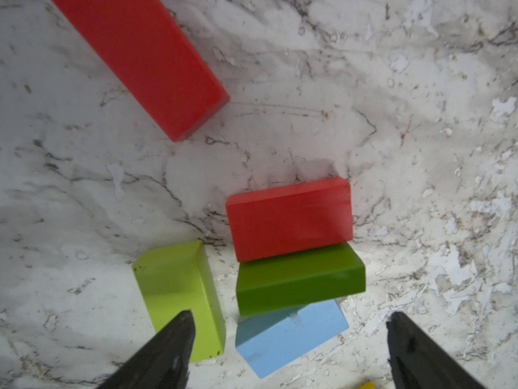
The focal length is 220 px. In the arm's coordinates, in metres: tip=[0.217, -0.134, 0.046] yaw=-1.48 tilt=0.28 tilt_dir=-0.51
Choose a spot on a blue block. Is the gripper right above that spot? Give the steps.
Blue block: at (276, 337)
Spot straight below the gripper: (286, 308)
Offset right in the picture ≈ -0.004 m
Offset up in the picture ≈ -0.031 m
Picture right, in the arm's axes = (cos(yaw), sin(yaw)) = (cos(-1.48), sin(-1.48)) = (0.091, -0.996)
Picture up, in the arm's axes = (-sin(yaw), cos(yaw)) = (0.996, 0.091)
Move = offset right * picture right + offset up * picture up = -0.004 * (0.091, -0.996) + (-0.031) * (0.996, 0.091) = (-0.031, 0.001) m
New position = tip + move = (0.217, -0.134) + (-0.031, 0.001) = (0.186, -0.133) m
Distance to move = sqrt((-0.031)^2 + 0.001^2) = 0.031 m
Lined up (within 0.02 m)? 0.031 >= 0.02, so no
